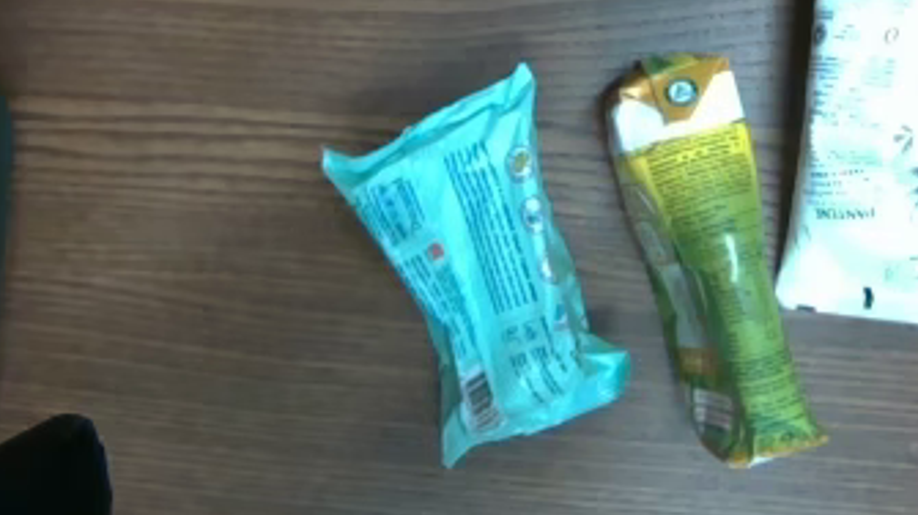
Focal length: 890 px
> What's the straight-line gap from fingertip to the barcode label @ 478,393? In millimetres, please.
231 mm
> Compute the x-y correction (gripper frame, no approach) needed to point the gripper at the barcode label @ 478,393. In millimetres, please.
28 mm left, then 145 mm down
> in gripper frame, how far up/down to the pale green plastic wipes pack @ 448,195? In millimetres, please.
80 mm down
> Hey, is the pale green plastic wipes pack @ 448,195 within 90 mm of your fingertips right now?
no
